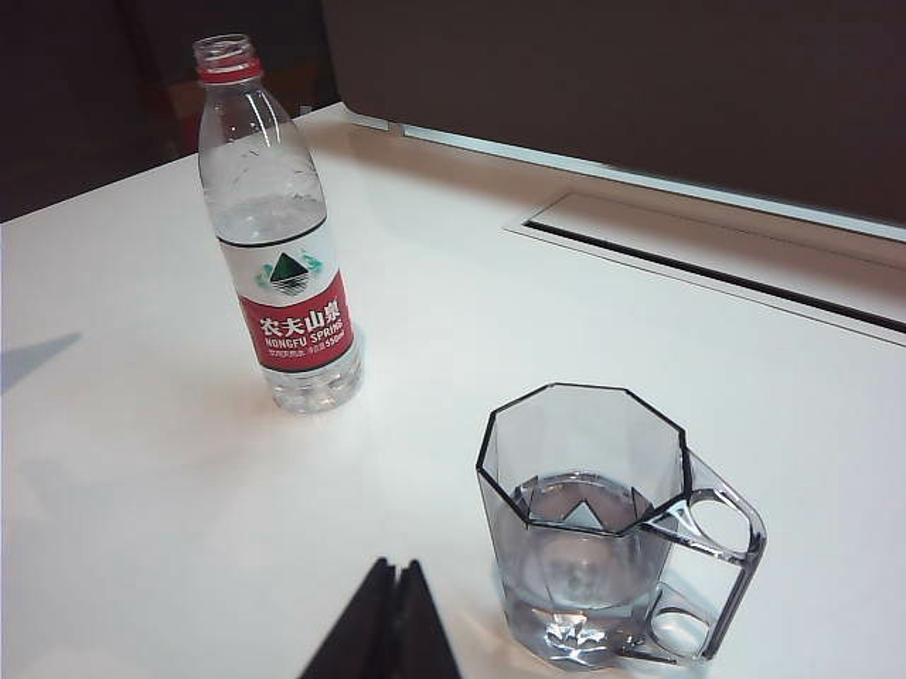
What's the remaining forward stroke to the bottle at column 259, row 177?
26.9 cm

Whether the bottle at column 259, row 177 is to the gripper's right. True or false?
false

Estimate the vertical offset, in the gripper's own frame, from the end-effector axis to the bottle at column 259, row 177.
2.4 cm down

